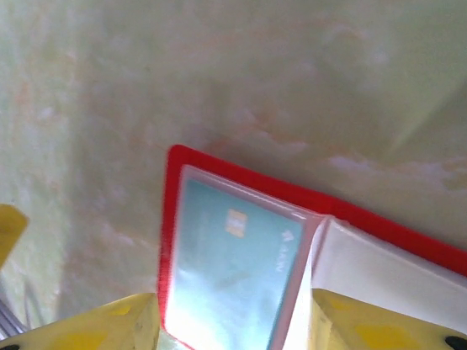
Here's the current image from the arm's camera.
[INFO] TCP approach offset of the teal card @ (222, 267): 45 mm
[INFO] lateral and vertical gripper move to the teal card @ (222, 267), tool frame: 3 mm left and 24 mm down
